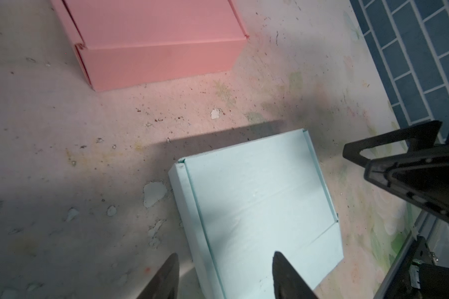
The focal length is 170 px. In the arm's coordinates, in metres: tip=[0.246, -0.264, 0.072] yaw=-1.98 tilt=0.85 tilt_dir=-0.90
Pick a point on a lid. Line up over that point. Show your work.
Lid: at (113, 23)
Where the gripper would land: (207, 252)
Gap right in the image ~ -0.072 m
Gap up in the image ~ 0.142 m
Image right, in the arm's axes = (cos(yaw), sin(yaw)) = (cos(-1.98), sin(-1.98)) = (-0.398, -0.917)
Image up, in the arm's axes = (-sin(yaw), cos(yaw)) = (0.917, -0.398)
Move = gap right * image right + gap up * image up = -0.072 * (-0.398, -0.917) + 0.142 * (0.917, -0.398) = (0.159, 0.010) m
Target = tip + move = (0.246, -0.264) + (0.159, 0.010) = (0.405, -0.254) m
Distance to move = sqrt(0.159**2 + 0.010**2) = 0.159 m
Lined up to begin with (within 0.02 m)? 0.159 >= 0.02, so no
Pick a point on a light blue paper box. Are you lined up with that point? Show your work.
Light blue paper box: at (253, 198)
Where the gripper would land: (207, 252)
Gap right in the image ~ 0.040 m
Gap up in the image ~ 0.034 m
Image right, in the arm's axes = (cos(yaw), sin(yaw)) = (cos(-1.98), sin(-1.98)) = (-0.398, -0.917)
Image up, in the arm's axes = (-sin(yaw), cos(yaw)) = (0.917, -0.398)
Move = gap right * image right + gap up * image up = 0.040 * (-0.398, -0.917) + 0.034 * (0.917, -0.398) = (0.015, -0.050) m
Target = tip + move = (0.246, -0.264) + (0.015, -0.050) = (0.261, -0.314) m
Distance to move = sqrt(0.015**2 + (-0.050)**2) = 0.052 m
Lined up (within 0.02 m)? 0.052 >= 0.02, so no
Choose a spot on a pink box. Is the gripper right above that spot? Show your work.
Pink box: at (138, 41)
Where the gripper would land: (207, 252)
Gap right in the image ~ -0.057 m
Gap up in the image ~ 0.136 m
Image right, in the arm's axes = (cos(yaw), sin(yaw)) = (cos(-1.98), sin(-1.98)) = (-0.398, -0.917)
Image up, in the arm's axes = (-sin(yaw), cos(yaw)) = (0.917, -0.398)
Move = gap right * image right + gap up * image up = -0.057 * (-0.398, -0.917) + 0.136 * (0.917, -0.398) = (0.147, -0.002) m
Target = tip + move = (0.246, -0.264) + (0.147, -0.002) = (0.393, -0.266) m
Distance to move = sqrt(0.147**2 + (-0.002)**2) = 0.147 m
Lined up (within 0.02 m)? 0.147 >= 0.02, so no
